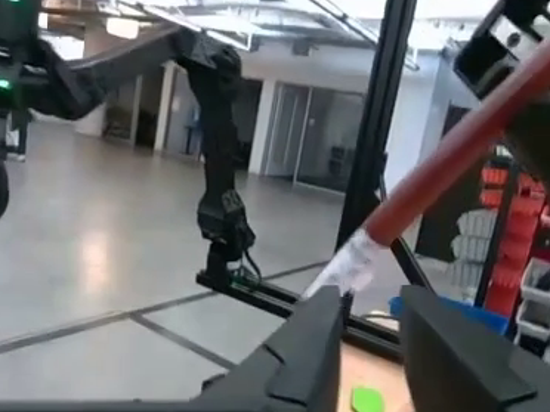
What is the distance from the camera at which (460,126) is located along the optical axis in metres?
0.119

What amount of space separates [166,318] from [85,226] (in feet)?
5.579

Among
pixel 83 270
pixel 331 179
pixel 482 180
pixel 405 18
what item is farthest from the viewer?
pixel 331 179

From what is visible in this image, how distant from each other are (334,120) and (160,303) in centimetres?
343.9

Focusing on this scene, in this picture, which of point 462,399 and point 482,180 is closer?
point 462,399

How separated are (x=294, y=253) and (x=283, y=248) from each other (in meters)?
0.120

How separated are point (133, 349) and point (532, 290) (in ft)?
6.011

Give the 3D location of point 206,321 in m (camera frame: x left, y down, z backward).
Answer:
(0.370, 0.634, -2.639)

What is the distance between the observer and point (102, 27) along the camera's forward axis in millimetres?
5204

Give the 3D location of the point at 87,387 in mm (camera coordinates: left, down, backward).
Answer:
(712, 699, -1870)

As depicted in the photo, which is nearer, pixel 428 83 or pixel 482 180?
pixel 482 180

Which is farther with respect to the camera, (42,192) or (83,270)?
(42,192)

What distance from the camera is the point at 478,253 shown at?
99.29 inches

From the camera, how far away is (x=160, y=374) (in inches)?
80.36

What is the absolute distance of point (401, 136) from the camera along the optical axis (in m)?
5.193

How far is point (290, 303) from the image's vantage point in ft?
2.623

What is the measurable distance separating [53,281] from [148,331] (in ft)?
2.487

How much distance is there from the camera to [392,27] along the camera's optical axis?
64.9cm

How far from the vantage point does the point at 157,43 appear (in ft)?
1.858

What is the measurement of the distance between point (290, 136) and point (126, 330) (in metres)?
3.677

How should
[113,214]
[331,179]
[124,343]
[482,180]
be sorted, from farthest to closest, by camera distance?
[331,179] → [113,214] → [482,180] → [124,343]

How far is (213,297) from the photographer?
2.992m

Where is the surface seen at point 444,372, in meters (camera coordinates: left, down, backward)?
(-0.028, 0.027, -0.075)
